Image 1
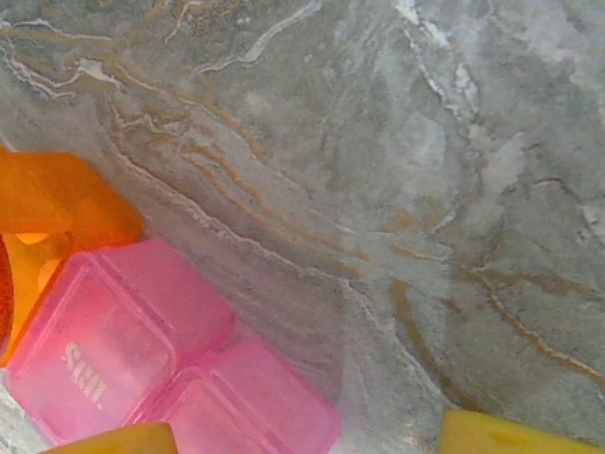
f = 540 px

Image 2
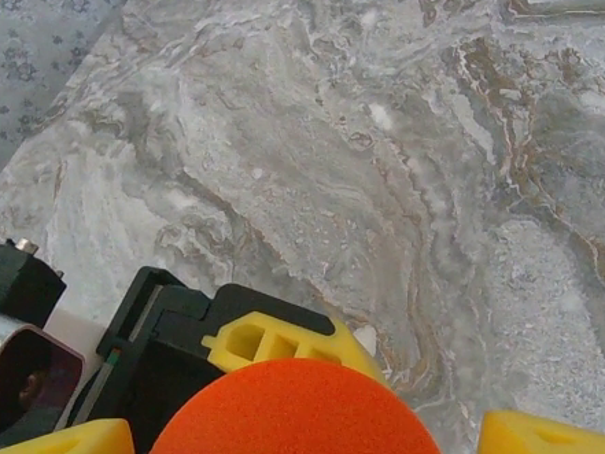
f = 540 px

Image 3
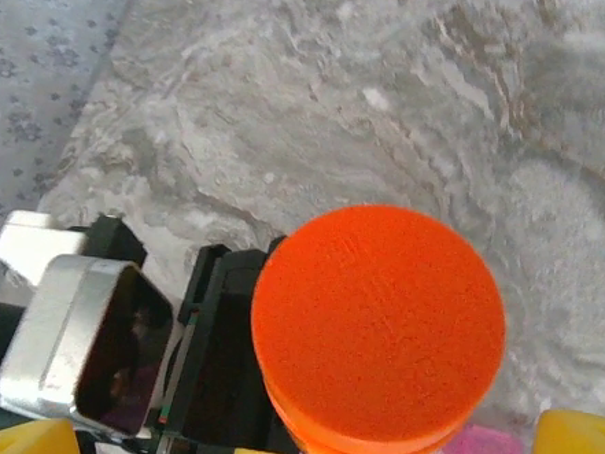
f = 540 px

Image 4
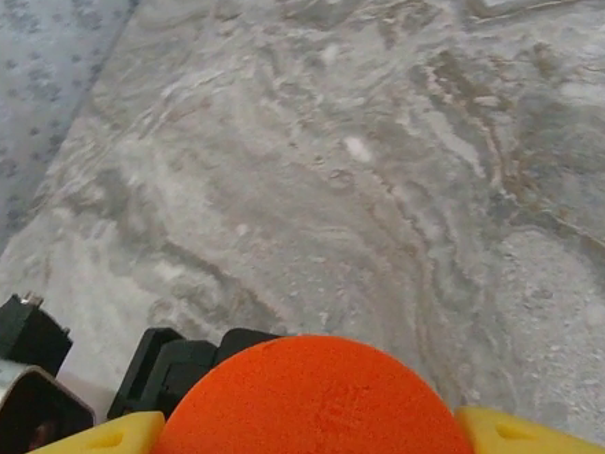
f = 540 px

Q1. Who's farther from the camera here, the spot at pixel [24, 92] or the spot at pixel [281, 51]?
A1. spot at pixel [24, 92]

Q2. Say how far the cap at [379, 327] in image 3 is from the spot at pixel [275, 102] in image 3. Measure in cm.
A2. 43

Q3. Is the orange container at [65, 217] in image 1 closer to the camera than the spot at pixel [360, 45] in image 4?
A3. yep

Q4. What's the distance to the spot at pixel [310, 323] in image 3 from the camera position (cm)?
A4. 10

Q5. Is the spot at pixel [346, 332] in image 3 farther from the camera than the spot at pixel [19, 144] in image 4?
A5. nope

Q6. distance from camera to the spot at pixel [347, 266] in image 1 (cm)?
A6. 10

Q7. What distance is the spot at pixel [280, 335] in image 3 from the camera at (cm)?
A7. 10

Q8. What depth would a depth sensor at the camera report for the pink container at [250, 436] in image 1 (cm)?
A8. 9

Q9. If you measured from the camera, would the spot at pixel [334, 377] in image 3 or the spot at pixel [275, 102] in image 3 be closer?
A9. spot at pixel [334, 377] in image 3

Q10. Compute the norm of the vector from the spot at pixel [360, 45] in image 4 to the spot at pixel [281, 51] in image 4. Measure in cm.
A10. 9

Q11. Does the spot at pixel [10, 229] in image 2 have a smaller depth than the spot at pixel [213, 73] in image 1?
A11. nope

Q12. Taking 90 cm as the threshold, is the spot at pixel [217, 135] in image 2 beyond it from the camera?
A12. nope

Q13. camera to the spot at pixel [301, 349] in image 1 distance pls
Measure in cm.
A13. 11

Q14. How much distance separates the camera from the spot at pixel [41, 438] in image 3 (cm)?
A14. 8

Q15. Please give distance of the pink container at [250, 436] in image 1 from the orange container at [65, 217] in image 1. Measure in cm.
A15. 5

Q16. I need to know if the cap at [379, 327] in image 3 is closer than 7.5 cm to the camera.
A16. nope

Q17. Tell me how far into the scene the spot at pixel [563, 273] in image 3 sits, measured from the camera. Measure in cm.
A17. 32

